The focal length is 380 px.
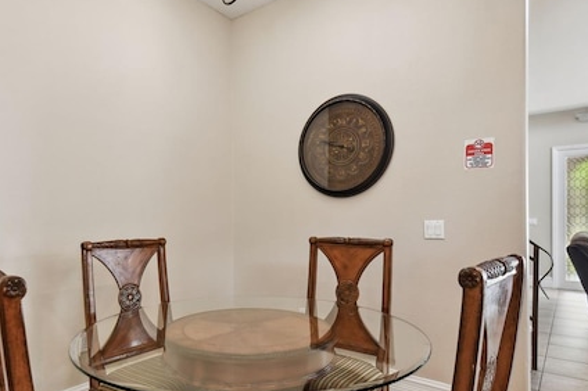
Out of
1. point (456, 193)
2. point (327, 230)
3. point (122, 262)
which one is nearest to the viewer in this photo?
point (122, 262)

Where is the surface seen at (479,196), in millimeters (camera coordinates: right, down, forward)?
(1023, 16, 2286)

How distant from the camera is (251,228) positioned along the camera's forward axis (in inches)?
124

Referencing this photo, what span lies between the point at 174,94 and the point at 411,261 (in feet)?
6.65

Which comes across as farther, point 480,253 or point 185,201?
point 185,201

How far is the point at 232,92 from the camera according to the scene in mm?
3347

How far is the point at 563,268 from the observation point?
656cm

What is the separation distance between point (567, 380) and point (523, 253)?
144 centimetres

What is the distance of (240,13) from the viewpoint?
10.8 ft

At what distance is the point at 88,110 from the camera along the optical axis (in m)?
2.26

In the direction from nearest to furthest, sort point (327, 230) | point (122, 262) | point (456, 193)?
point (122, 262)
point (456, 193)
point (327, 230)

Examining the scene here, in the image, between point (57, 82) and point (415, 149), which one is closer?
point (57, 82)

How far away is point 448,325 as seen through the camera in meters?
2.33

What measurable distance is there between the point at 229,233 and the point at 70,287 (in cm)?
138

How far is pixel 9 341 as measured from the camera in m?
0.64

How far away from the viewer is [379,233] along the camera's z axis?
8.42 feet

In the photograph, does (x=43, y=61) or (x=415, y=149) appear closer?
(x=43, y=61)

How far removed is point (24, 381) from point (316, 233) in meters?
2.26

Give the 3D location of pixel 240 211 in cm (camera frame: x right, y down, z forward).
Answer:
(-46, 14, 322)

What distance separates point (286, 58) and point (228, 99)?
2.01ft

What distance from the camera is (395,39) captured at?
8.56ft

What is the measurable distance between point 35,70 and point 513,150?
262 cm

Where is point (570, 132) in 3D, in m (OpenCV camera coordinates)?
(4.22, -0.93, 6.54)
